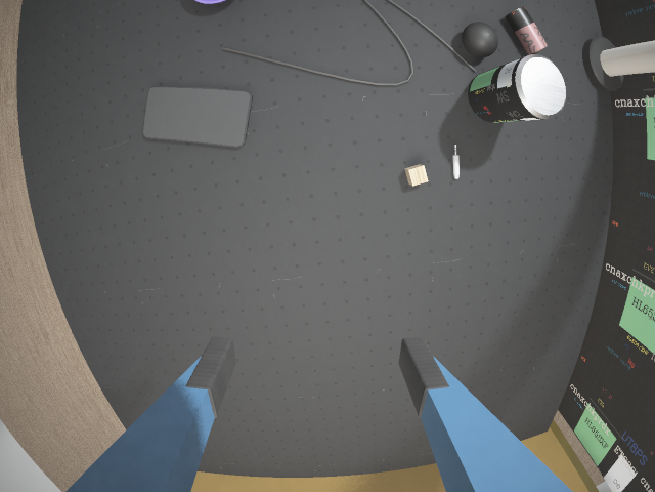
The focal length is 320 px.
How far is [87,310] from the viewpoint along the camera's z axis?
0.446 meters

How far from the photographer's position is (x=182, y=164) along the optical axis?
37.3 cm

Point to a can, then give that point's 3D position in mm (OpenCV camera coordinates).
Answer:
(518,91), at (177, -143, 234)

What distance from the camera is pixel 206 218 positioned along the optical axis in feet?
1.298

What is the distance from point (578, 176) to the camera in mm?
370

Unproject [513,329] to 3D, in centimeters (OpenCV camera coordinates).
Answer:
(30.6, 13.7, 45.0)

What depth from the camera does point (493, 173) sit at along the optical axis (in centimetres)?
37.4

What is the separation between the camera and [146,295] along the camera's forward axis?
433 mm

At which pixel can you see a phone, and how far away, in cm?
(198, 115), 34.6 cm

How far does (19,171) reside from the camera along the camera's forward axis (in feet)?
3.806

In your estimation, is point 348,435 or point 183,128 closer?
point 183,128

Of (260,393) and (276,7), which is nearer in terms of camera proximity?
(276,7)

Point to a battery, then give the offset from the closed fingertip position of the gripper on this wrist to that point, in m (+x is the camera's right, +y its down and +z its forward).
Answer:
(526, 31), offset (0.259, -0.318, 0.162)

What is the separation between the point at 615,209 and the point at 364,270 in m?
0.522

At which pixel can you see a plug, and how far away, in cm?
(455, 163), 36.4 cm

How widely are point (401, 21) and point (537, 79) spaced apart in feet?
0.604

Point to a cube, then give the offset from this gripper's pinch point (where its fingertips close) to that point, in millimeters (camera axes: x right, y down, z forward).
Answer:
(416, 174), offset (108, -127, 235)

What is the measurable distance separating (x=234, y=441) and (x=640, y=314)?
825 mm

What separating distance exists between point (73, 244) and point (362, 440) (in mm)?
626

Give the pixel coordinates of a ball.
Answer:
[480,39]

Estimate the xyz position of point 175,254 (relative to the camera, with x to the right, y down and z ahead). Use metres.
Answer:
(-0.214, 0.012, 0.412)

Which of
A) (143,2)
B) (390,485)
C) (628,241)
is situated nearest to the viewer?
(143,2)

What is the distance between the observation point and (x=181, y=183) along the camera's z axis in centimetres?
38.1
